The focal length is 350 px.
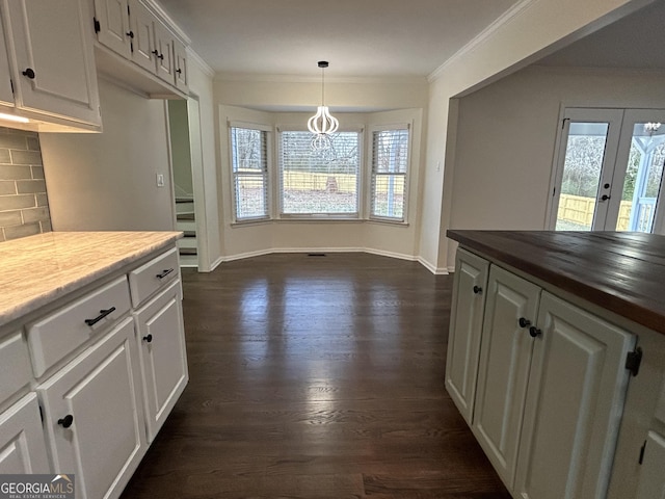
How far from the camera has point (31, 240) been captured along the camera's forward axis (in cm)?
164

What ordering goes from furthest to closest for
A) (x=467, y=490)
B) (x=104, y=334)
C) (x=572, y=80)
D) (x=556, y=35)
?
(x=572, y=80) > (x=556, y=35) > (x=467, y=490) > (x=104, y=334)

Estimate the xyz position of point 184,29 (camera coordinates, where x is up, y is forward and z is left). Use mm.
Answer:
(1995, 3137, 1344)

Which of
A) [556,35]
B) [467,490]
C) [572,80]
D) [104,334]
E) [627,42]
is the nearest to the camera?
[104,334]

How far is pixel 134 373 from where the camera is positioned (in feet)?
4.45

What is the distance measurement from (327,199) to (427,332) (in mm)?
3274

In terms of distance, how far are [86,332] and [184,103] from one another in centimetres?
514

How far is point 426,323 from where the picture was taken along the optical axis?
303cm

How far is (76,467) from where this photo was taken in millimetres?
1019

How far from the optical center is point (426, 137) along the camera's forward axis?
16.0 ft

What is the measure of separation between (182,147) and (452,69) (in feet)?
13.3

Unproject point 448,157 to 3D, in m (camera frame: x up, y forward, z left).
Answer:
(1.13, 4.25, -1.43)

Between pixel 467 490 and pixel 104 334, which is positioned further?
pixel 467 490

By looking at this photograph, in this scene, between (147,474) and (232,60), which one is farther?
(232,60)

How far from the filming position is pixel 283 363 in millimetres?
2367

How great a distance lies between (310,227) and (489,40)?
349cm

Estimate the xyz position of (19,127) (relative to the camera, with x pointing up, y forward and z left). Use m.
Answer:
(0.59, 1.67, 1.52)

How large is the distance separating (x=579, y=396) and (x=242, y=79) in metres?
4.89

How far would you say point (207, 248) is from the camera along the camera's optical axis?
14.6 feet

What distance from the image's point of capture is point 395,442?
1.68 m

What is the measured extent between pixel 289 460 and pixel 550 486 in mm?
1032

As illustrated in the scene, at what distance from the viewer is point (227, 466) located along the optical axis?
1537 mm

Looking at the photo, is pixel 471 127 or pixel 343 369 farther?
pixel 471 127
